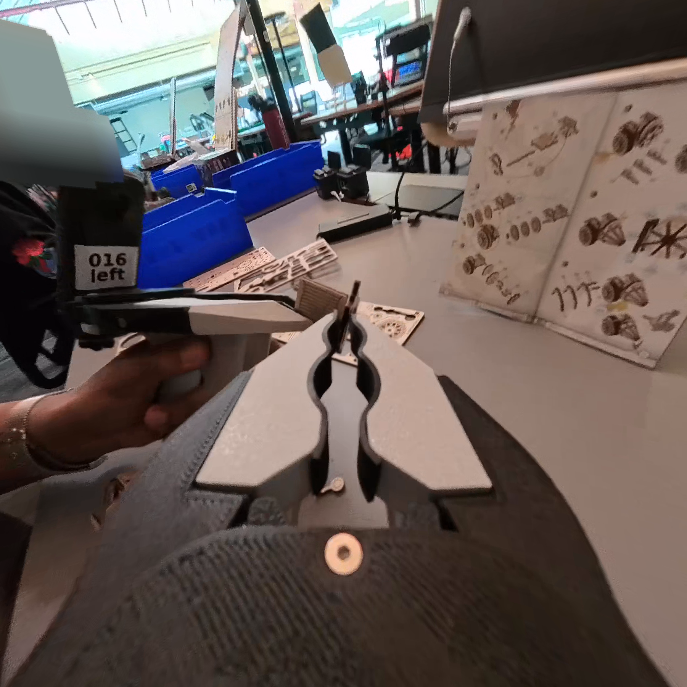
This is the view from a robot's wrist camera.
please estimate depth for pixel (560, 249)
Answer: 24.1cm
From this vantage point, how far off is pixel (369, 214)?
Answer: 53.0cm
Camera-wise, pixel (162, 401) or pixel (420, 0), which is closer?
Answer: pixel (162, 401)
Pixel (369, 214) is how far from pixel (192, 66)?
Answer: 644.4cm
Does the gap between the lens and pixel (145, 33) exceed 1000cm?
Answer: nope
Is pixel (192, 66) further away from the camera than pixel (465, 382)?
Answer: yep
